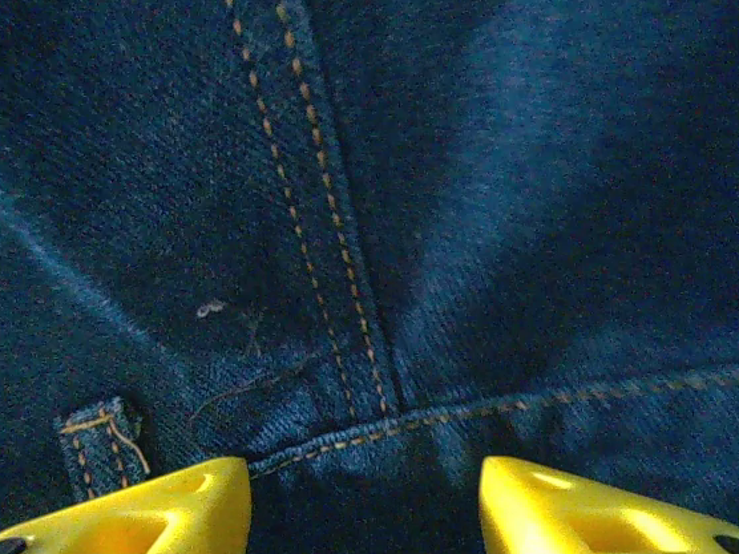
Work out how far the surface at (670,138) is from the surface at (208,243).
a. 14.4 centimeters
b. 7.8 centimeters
b. 7.8 centimeters
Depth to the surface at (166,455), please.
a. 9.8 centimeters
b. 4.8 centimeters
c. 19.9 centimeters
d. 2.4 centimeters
a. 9.8 centimeters
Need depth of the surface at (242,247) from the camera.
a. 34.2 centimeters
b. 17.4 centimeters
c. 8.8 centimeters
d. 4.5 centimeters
c. 8.8 centimeters
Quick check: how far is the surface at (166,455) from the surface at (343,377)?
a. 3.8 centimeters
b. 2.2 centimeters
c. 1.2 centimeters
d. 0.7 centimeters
a. 3.8 centimeters
